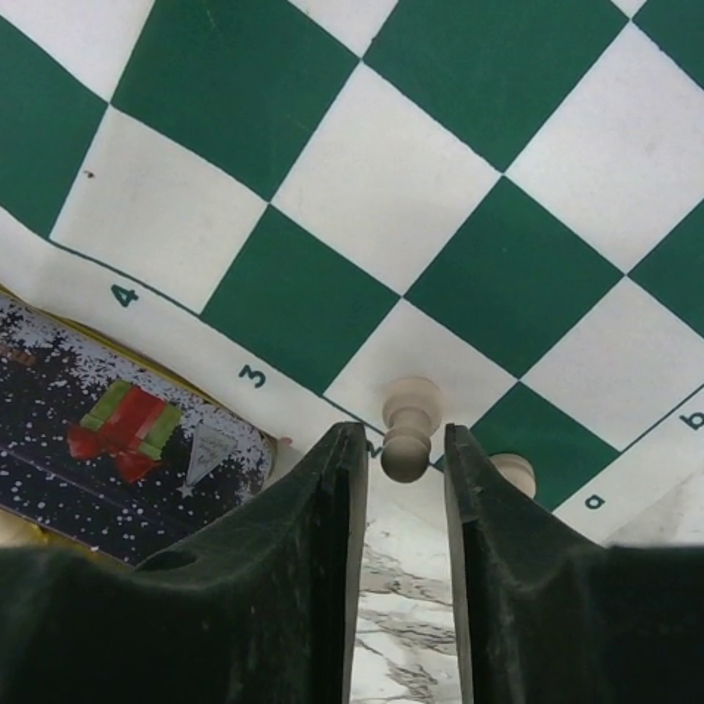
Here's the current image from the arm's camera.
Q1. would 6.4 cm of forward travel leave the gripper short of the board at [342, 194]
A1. No.

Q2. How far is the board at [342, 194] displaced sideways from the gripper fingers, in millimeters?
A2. left by 13

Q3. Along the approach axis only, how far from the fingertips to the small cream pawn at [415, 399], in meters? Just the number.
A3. 0.014

